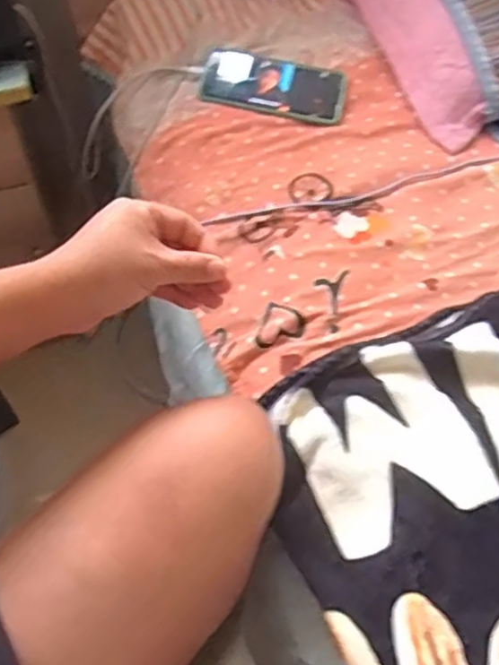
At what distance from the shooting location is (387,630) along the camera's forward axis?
0.457 m

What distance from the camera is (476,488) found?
0.492 m

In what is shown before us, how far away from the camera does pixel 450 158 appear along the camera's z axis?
2.365 ft

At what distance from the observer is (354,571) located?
48.7 cm

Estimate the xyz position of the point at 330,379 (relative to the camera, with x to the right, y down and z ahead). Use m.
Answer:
(0.068, 0.039, 0.571)

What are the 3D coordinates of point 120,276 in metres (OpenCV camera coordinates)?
(-0.085, -0.038, 0.466)

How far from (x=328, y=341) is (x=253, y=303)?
0.269ft

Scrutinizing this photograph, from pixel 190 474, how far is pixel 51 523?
9.4 centimetres

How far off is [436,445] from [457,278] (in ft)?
0.670

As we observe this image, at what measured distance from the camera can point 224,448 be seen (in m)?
0.464

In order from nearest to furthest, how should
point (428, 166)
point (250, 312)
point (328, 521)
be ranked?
1. point (328, 521)
2. point (250, 312)
3. point (428, 166)

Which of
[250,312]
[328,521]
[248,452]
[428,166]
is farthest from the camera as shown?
[428,166]

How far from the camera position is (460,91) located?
0.726 m

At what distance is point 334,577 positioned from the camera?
490 mm

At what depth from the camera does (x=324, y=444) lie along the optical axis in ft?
1.757

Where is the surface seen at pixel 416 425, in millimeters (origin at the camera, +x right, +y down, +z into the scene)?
(131, 72, 531)

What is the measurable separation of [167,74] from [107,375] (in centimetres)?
54.0

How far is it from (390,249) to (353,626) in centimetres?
34.8

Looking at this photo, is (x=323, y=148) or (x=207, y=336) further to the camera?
(x=323, y=148)

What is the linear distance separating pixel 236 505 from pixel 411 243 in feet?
1.104

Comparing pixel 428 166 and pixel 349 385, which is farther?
pixel 428 166

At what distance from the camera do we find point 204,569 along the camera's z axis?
46.4 cm
